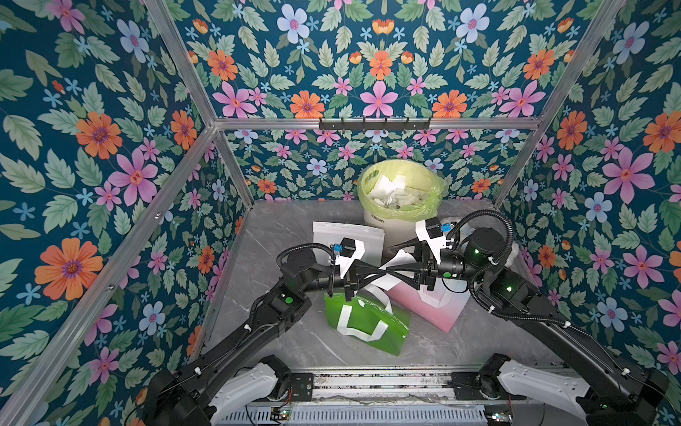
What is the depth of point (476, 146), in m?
1.045
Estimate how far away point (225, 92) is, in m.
0.876
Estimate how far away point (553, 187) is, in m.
0.925
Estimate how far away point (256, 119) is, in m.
0.946
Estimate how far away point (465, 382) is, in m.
0.744
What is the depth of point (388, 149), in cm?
105.4
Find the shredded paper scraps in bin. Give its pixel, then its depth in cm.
(395, 193), 101.8 cm
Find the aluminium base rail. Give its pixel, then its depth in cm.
(366, 386), 76.4 cm
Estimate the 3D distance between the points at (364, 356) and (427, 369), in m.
0.196
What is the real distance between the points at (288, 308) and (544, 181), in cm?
99.4
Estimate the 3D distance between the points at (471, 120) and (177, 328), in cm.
120.8
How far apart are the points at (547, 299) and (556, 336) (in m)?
0.639
